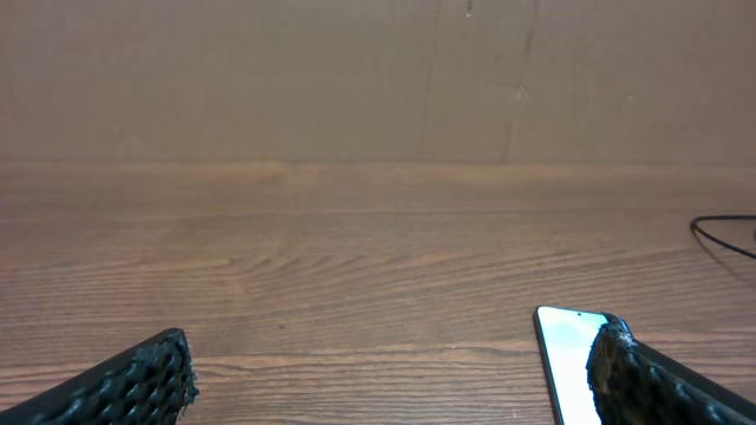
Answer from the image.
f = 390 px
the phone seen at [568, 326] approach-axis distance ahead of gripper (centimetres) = 17.7
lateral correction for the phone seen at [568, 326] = right
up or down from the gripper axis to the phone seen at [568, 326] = down
